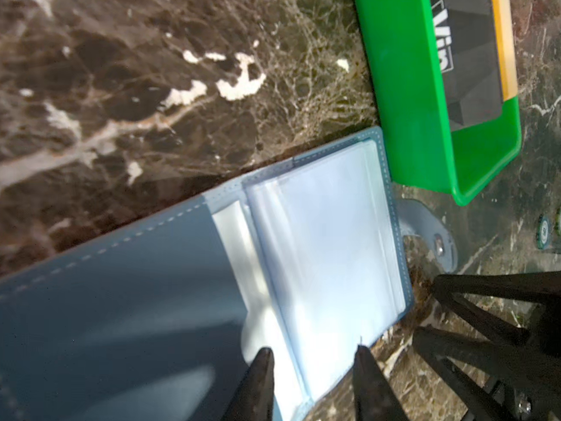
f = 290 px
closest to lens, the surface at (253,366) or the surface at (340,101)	The surface at (253,366)
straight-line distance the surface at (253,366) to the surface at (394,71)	0.129 m
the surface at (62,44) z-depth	0.084 m
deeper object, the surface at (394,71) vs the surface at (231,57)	The surface at (394,71)
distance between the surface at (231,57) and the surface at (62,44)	0.049 m
